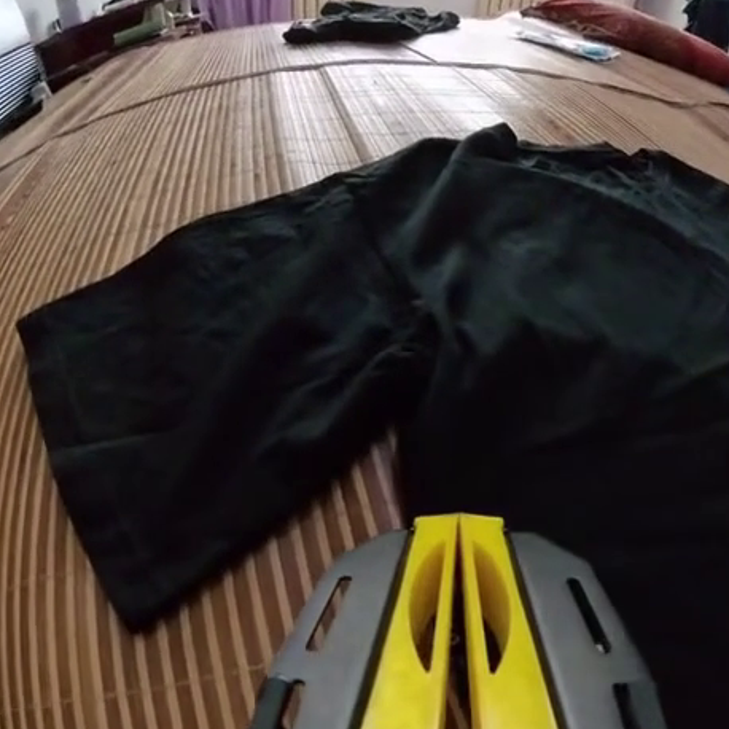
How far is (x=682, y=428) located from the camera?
8.25 inches

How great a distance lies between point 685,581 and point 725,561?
0.099 feet

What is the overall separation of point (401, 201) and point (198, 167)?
0.235 m

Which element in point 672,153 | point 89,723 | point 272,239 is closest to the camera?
point 89,723

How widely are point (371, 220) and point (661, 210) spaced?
0.916ft

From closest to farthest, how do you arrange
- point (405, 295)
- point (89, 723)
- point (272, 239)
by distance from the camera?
point (89, 723) < point (405, 295) < point (272, 239)

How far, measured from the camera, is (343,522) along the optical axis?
192mm

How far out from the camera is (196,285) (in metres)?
0.308

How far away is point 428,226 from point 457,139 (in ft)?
0.715

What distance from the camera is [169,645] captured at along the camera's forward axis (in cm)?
15.9

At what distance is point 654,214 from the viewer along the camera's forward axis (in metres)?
0.367

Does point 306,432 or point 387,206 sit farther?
point 387,206

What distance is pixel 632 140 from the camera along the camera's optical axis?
54.2cm

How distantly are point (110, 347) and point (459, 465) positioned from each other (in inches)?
8.94

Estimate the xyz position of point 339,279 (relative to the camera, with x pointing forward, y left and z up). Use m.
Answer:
(0.295, 0.016, 0.055)

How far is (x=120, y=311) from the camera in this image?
0.978ft

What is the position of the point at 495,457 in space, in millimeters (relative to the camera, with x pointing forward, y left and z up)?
(201, -61, -42)

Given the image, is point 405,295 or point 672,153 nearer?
point 405,295

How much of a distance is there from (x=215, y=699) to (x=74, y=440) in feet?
0.526

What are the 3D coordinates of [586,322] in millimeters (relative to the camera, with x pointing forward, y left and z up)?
(263, -135, 33)

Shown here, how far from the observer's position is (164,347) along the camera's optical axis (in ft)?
0.888

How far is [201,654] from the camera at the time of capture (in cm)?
15.5
